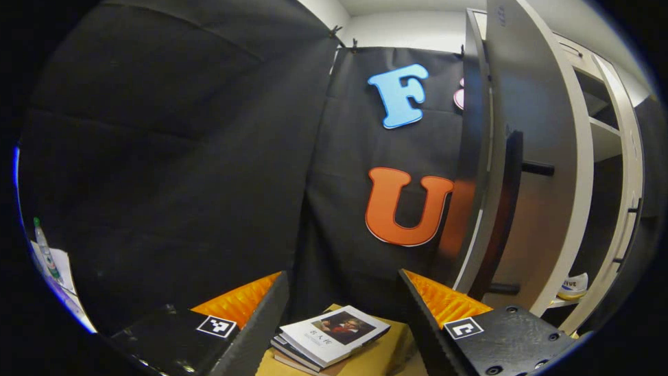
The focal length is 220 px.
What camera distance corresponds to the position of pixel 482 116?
276 mm

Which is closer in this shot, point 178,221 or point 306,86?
point 178,221

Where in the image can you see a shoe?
[575,284]

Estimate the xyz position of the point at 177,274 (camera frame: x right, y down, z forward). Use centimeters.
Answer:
(-43.3, 27.0, 44.3)

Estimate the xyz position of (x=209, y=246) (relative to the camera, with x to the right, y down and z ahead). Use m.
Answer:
(-0.355, 0.190, 0.531)

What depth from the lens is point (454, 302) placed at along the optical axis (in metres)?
0.091

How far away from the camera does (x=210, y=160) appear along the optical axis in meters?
0.511

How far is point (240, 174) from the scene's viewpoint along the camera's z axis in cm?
59.4

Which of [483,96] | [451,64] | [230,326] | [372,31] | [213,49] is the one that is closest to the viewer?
[230,326]

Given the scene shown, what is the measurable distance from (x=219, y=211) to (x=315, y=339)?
1.498ft

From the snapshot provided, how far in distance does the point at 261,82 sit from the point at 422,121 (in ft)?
1.994

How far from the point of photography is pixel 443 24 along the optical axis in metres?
1.029

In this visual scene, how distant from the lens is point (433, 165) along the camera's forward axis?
2.405ft

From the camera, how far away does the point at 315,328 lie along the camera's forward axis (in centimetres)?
45.8

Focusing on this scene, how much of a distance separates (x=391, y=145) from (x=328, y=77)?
1.460 ft

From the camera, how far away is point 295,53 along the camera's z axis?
658 mm

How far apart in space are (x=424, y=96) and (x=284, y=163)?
2.067ft
